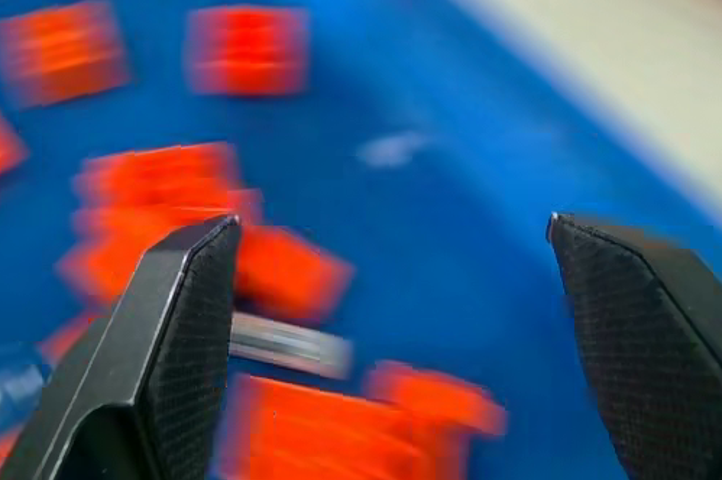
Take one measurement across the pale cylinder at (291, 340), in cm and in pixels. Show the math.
Physical span ≈ 1.2 cm
Opposite edges: (285, 367), (295, 326)
Apparent span = √((295 − 285)² + (367 − 326)²) = 42 px
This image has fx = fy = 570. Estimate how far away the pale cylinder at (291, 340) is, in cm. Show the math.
Distance from the camera = focal length × physical span ÷ apparent span = 570 × 1.2 ÷ 42 = 16.3 cm
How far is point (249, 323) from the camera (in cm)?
16.3
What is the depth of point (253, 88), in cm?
21.2
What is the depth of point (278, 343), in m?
0.16
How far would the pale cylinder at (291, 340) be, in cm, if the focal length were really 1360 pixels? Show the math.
Distance from the camera = focal length × physical span ÷ apparent span = 1360 × 1.2 ÷ 42 = 38.9 cm
